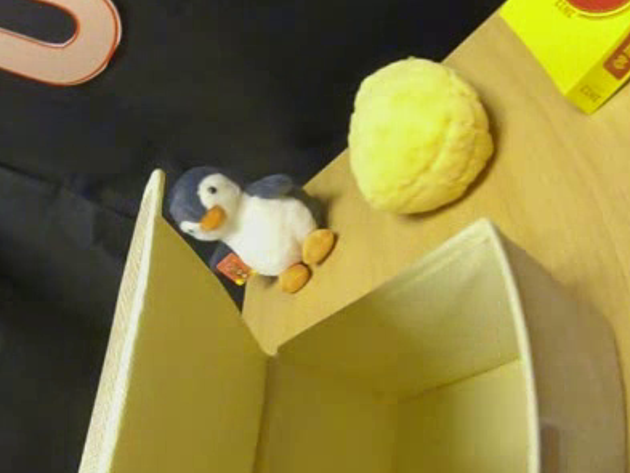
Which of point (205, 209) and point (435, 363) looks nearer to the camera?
point (435, 363)

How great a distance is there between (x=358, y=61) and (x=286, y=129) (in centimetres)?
20.0

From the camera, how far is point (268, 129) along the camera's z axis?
89.6 cm

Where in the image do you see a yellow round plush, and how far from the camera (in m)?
(420, 135), 0.486 m

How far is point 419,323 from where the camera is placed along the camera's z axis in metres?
0.34

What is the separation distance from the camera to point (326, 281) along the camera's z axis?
70.0cm

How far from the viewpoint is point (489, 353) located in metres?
0.36

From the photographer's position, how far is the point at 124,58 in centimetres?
77.2

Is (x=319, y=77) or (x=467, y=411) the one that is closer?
(x=467, y=411)

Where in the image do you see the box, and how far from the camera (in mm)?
[465, 456], 355 mm

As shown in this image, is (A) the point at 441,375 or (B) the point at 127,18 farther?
(B) the point at 127,18

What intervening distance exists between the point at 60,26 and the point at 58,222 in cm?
47.8

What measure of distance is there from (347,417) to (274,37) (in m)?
0.61

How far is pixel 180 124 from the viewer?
0.90 metres

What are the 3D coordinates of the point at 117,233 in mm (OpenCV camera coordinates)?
(-406, -10, 1039)

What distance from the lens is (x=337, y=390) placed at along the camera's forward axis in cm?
38.0

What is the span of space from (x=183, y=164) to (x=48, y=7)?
1.391 feet

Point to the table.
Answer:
(627,167)

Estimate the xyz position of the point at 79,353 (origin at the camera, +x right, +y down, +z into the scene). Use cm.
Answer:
(-43.7, 25.7, 90.0)

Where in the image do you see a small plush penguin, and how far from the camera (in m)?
(257,230), 0.683 m

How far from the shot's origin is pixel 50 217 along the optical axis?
3.218 ft
